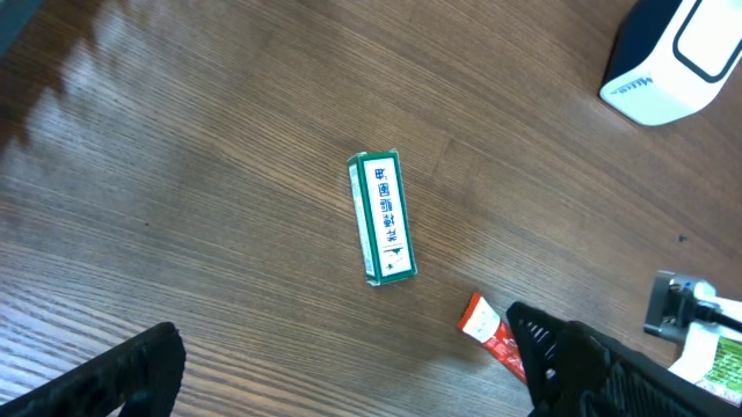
How far forward is the green box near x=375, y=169, measured from the fingertips along where the gripper points?
0.185 m.

What's the approach-axis offset to the white printed label near x=385, y=197 from the fingertips?
0.178 m.

How much do the fingers need to go left or right to get in line with the green box?
0.002 m right.

How far do I shift left or right to line up with the white printed label near x=385, y=197?
0.010 m right.

